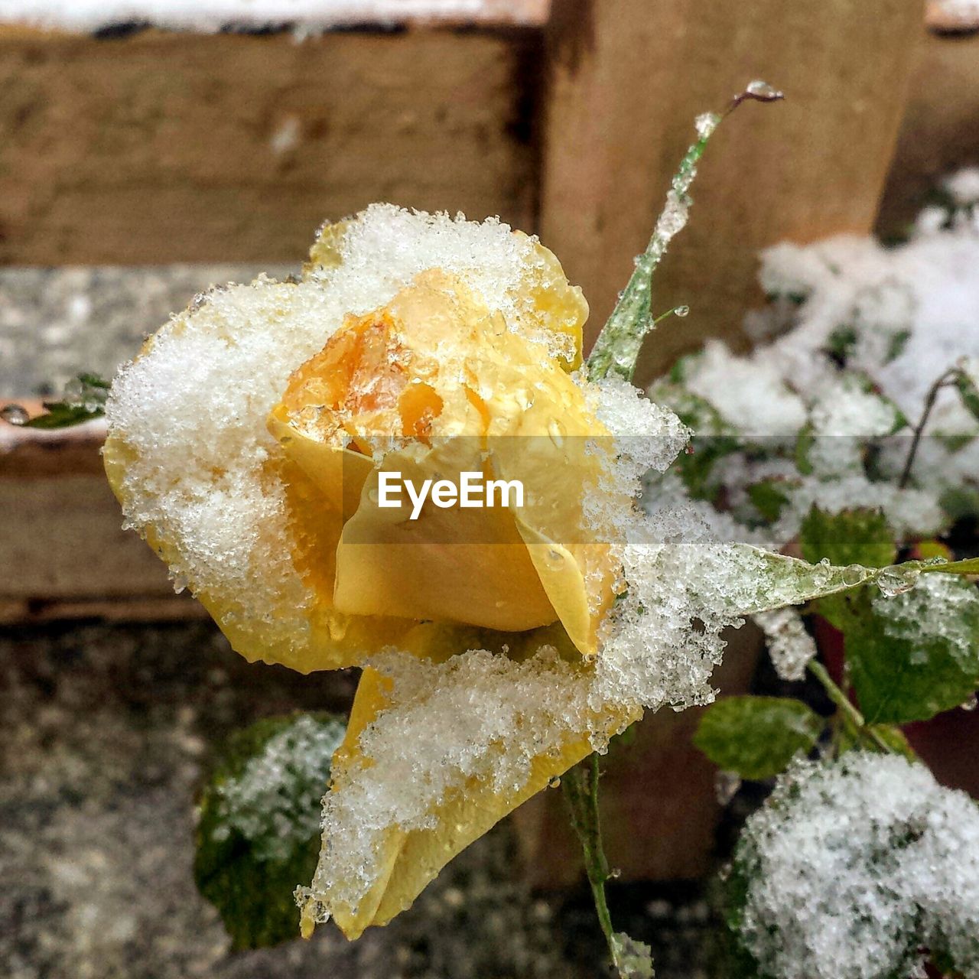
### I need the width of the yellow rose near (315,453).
The yellow rose near (315,453): about 6.4 cm.

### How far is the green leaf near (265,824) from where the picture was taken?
Roughly 21.1 cm.

